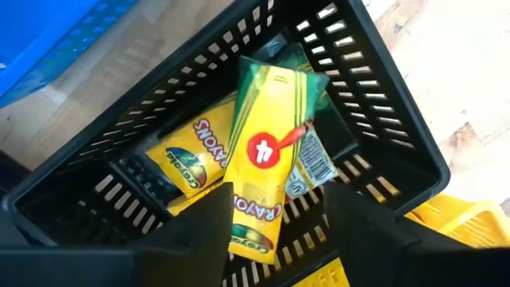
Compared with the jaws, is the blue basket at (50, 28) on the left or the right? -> left
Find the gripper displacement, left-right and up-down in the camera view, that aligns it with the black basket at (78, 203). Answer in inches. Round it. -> 4 inches left, then 1 inch down
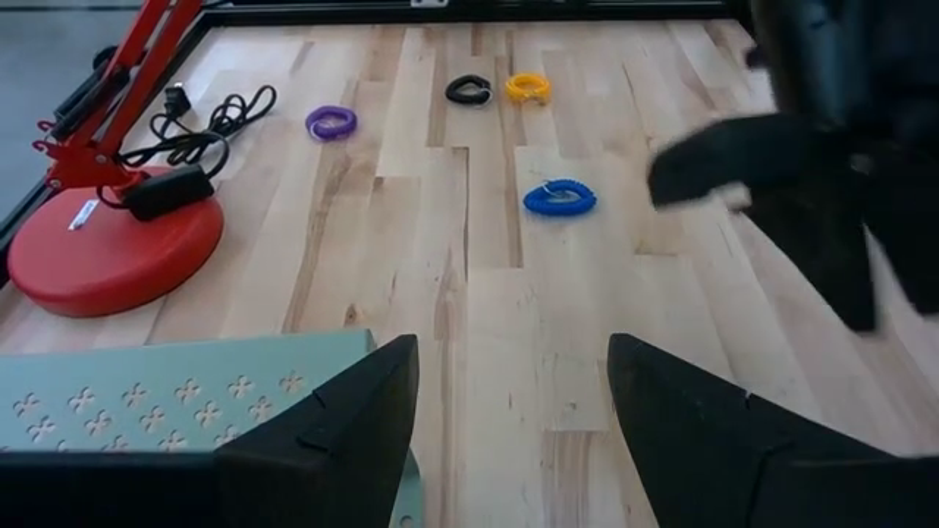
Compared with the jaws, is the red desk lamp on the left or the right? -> left
